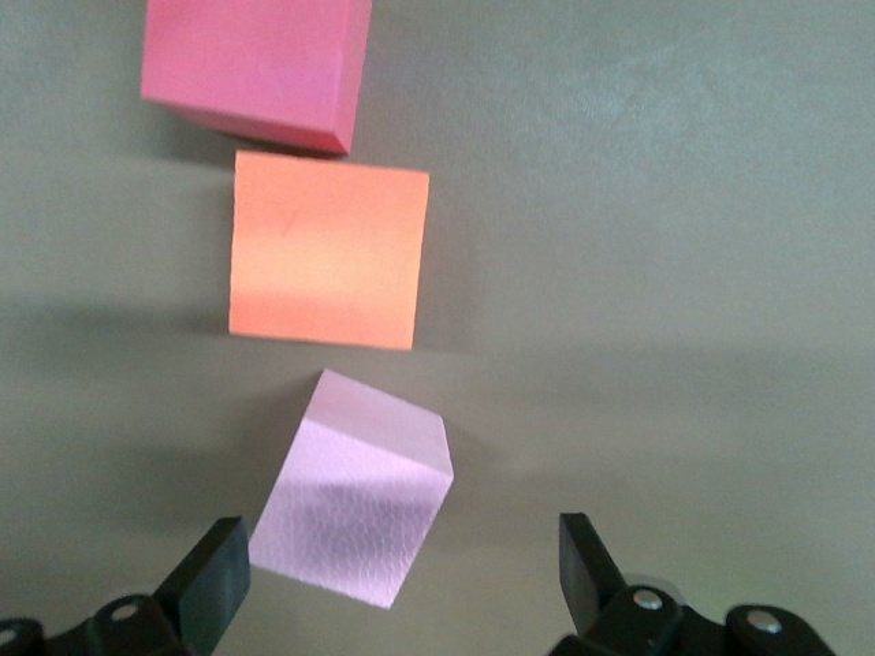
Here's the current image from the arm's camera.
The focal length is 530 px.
Q: If we only count the gripper's forward direction, how far is the deeper pink block at x=256, y=70 from the fingertips?
A: 1.3cm
Q: How far does the hand need to go straight ahead to be even with the orange block at x=327, y=250?
A: 2.1cm
Q: my fingertips and the light pink block at x=352, y=489, less than 2cm apart?
A: no
